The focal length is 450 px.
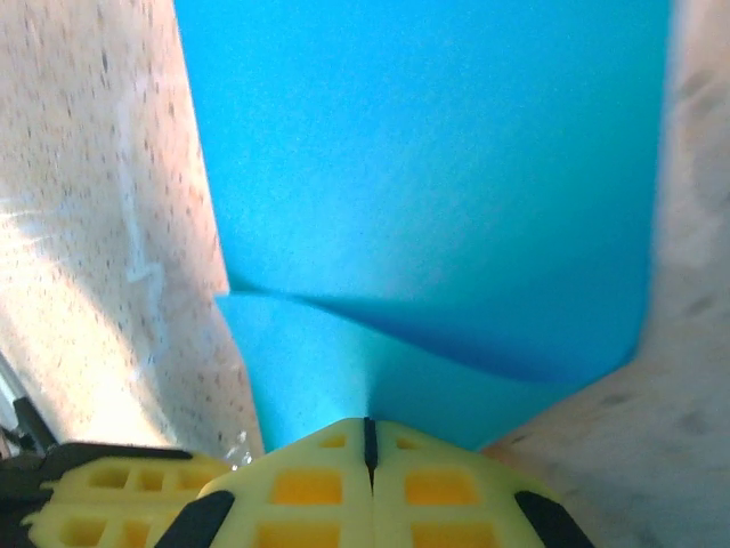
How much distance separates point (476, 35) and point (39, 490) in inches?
5.71

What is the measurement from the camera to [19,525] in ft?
0.346

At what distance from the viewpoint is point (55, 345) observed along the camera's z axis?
275mm

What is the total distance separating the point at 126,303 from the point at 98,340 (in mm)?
55

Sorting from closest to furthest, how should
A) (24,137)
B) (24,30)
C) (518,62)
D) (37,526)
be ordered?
1. (518,62)
2. (37,526)
3. (24,30)
4. (24,137)

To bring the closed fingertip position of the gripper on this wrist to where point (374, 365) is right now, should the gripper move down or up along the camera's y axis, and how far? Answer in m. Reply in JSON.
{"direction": "up", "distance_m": 0.017}

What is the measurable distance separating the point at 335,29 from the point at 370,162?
0.023 metres

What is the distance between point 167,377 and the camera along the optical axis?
170 millimetres

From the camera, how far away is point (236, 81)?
0.318ft

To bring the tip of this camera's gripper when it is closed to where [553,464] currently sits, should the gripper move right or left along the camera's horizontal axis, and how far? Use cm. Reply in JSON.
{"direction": "right", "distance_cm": 2.9}

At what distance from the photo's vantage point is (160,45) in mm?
112

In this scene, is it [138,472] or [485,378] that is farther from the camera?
[138,472]

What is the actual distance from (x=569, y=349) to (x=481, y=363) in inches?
0.58

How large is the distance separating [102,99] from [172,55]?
0.049m

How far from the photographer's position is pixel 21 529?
105mm

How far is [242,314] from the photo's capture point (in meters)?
0.120

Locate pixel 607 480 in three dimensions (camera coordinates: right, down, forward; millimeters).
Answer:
(36, 30, 67)

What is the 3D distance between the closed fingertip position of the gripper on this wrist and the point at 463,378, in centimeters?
2.8

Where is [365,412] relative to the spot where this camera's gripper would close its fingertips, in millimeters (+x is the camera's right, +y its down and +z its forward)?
(-2, -6, 4)

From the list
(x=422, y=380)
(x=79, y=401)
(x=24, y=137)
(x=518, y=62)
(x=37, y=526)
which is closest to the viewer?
(x=518, y=62)

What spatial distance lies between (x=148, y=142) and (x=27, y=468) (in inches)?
3.83

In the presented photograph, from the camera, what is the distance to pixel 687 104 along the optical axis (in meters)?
0.049

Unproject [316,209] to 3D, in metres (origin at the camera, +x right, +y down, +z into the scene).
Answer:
(-0.010, -0.014, 0.092)

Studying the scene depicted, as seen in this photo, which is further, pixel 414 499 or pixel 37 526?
pixel 37 526

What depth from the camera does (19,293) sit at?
30.5 centimetres

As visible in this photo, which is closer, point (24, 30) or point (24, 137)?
point (24, 30)

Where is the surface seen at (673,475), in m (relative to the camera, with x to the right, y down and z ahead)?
(0.042, 0.027, 0.060)
